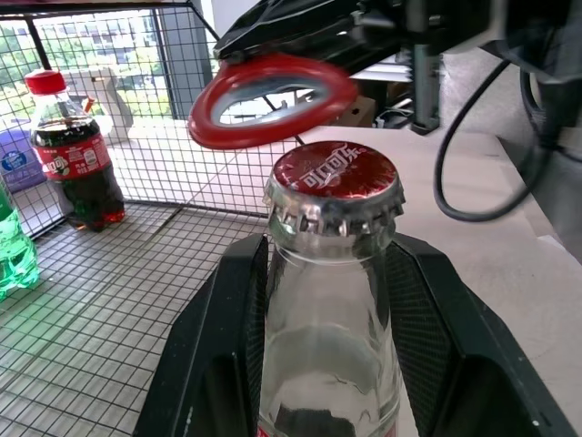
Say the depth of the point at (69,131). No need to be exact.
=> 0.32 metres
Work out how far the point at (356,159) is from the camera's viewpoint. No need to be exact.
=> 0.09 metres
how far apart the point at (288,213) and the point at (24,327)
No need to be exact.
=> 0.28 metres
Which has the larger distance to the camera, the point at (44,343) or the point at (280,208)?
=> the point at (44,343)
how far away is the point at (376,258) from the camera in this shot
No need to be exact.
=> 0.09 metres
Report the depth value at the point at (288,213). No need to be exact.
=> 0.08 metres
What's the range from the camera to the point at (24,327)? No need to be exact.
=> 0.26 metres
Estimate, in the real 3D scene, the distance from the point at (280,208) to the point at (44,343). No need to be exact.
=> 0.26 metres
